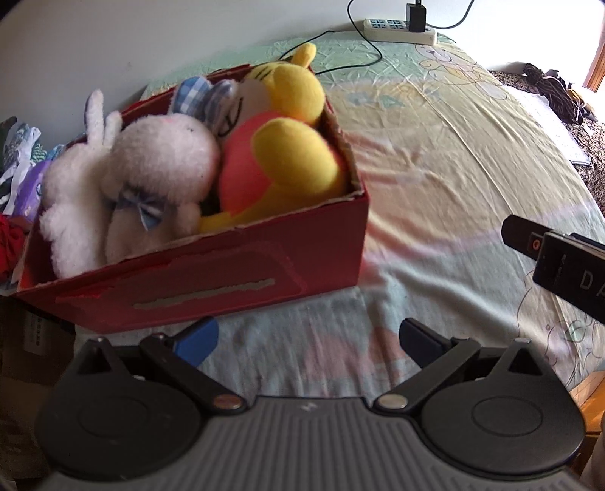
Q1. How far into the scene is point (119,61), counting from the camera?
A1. 43.8 centimetres

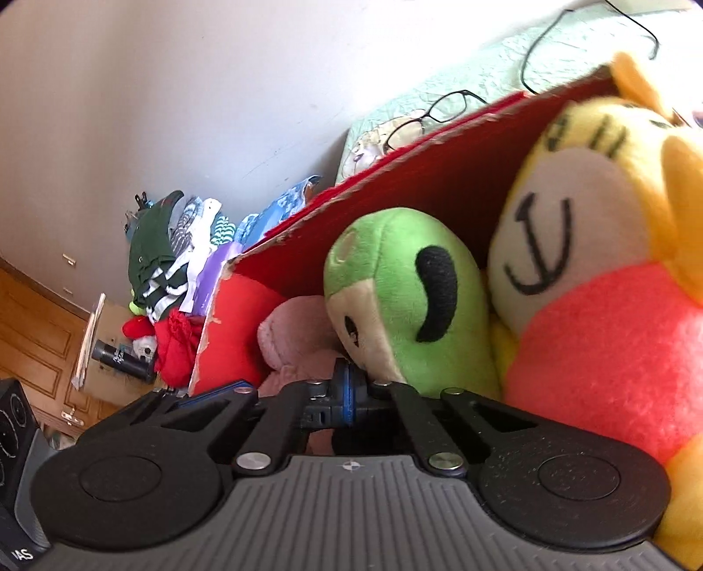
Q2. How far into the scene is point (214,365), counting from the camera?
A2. 21.6 centimetres

